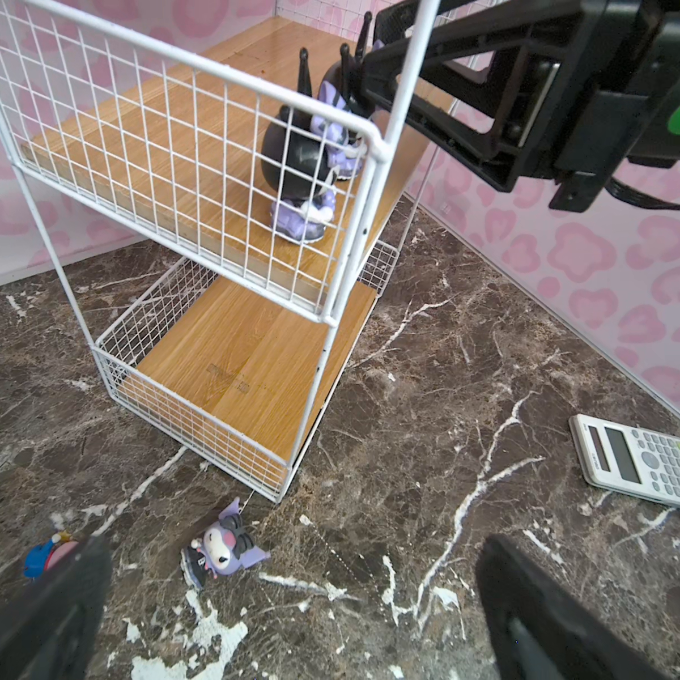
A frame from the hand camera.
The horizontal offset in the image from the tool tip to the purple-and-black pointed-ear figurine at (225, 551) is 51 millimetres to the left.
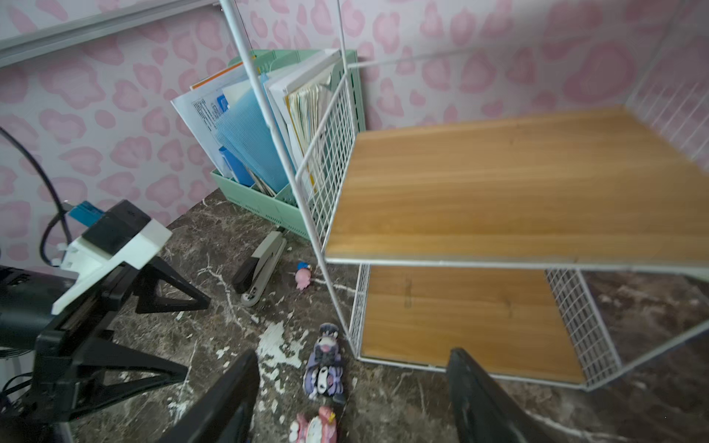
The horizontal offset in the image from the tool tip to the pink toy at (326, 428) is 33 millimetres to the left.
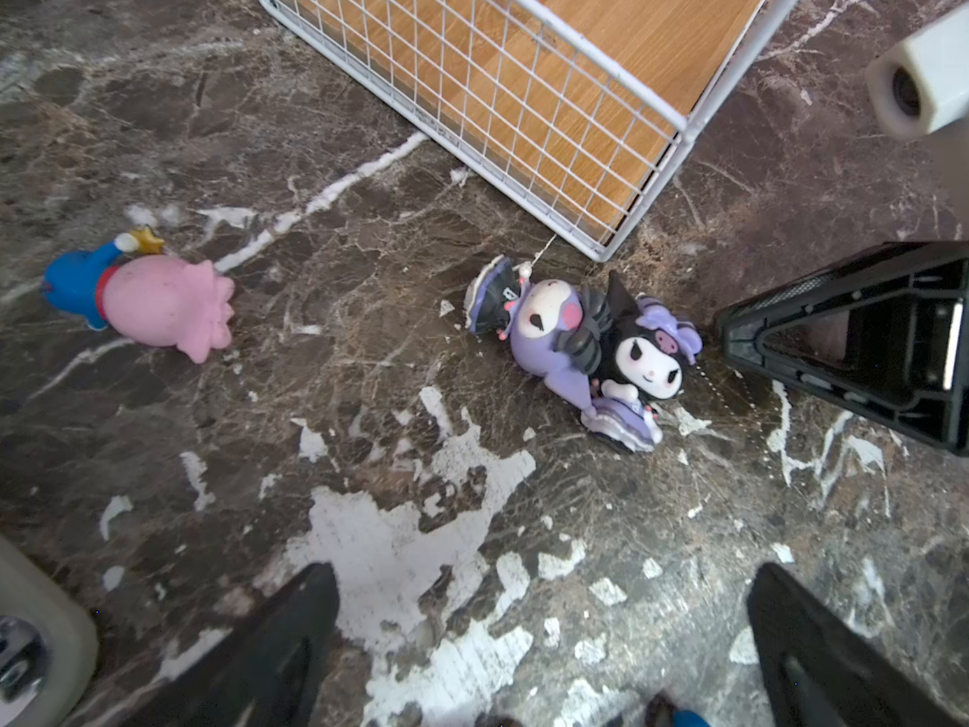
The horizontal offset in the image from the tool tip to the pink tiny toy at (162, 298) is 124 millimetres to the left.
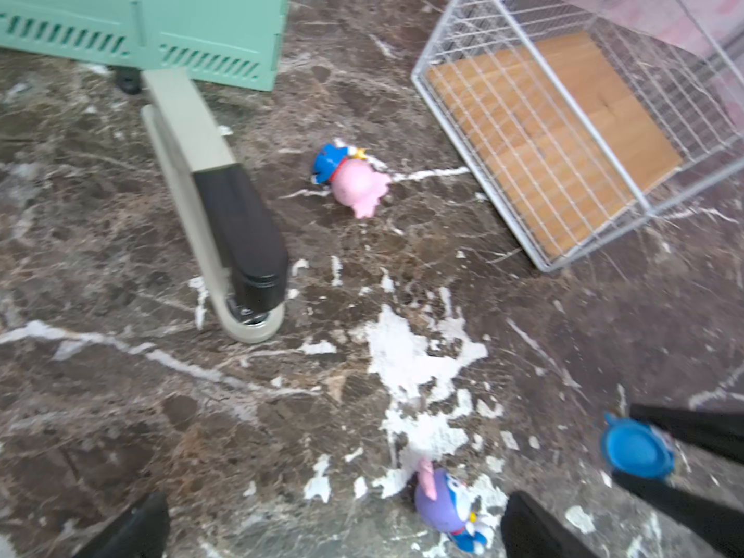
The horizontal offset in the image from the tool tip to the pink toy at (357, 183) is 15 millimetres to the right.
